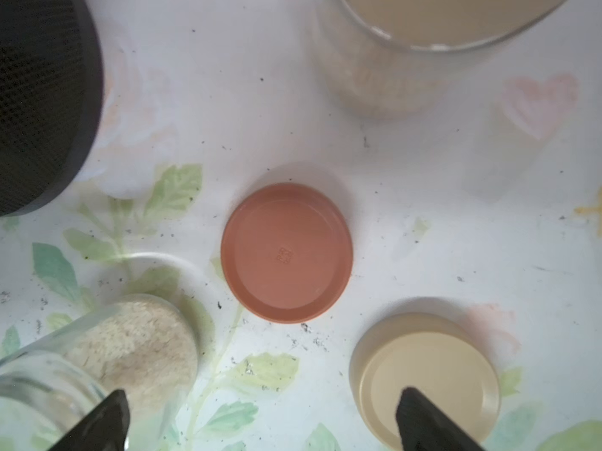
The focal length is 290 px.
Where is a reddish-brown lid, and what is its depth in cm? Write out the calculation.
Location: (286, 250)
Endpoints: (248, 308), (326, 197)
Size in pixels = √((326 − 248)² + (308 − 197)²) = 136 px
True size ≈ 8.1 cm
Depth = focal length × true size / size in pixels = 290 × 8.1 / 136 = 17.3 cm
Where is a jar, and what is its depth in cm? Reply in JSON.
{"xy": [127, 347], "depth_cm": 16.0}
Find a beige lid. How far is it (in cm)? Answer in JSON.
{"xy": [416, 349], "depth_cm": 16.8}
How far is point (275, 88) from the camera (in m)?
0.18
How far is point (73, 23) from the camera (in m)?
0.17
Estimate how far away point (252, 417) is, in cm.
21.3
